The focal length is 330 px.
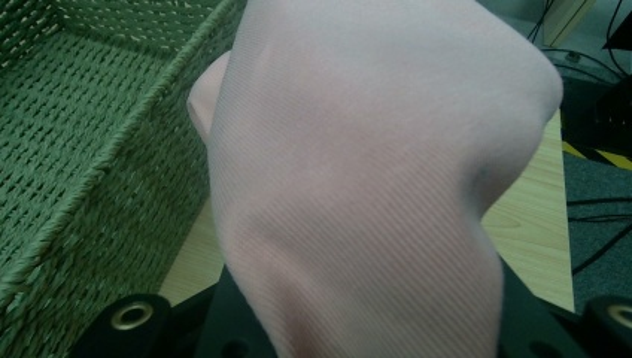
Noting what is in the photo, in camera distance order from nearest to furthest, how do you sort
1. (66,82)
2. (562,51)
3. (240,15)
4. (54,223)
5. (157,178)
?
(54,223)
(157,178)
(240,15)
(66,82)
(562,51)

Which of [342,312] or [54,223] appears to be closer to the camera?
[342,312]

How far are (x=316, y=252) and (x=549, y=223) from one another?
0.282 metres

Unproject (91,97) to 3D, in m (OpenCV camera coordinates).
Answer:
(-0.221, -0.080, 0.317)

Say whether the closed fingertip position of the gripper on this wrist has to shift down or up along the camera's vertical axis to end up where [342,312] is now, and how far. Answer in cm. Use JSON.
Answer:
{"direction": "down", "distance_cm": 1.9}

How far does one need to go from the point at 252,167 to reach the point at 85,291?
15.0 cm

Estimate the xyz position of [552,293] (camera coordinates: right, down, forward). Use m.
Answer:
(0.176, 0.085, 0.238)

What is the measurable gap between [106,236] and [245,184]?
0.135 m

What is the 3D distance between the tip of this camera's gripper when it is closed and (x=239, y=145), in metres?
0.050

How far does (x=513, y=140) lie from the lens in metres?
0.062

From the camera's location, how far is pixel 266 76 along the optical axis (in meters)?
0.073

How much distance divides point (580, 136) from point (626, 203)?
26.2 centimetres

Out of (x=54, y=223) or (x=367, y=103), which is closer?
(x=367, y=103)

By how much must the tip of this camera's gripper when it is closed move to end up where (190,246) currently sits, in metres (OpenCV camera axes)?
(-0.106, 0.046, 0.137)

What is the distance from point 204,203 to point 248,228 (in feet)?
0.708

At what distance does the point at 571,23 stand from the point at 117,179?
1.601 metres

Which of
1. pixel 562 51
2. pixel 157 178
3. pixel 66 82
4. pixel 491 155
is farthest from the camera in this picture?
pixel 562 51

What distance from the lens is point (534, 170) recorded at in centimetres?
29.0

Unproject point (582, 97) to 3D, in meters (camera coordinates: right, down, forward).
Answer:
(0.926, -0.281, 1.116)

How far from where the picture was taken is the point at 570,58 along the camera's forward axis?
1241 mm

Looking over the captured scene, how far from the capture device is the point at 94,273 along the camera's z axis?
0.163 meters

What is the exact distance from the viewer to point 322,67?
6.8 cm

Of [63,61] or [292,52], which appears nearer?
[292,52]

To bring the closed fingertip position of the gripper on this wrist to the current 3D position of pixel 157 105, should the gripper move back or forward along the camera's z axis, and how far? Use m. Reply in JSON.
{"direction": "forward", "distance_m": 0.060}

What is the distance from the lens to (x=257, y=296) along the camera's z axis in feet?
0.207

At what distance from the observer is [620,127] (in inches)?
41.54

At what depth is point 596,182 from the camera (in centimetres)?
103.9
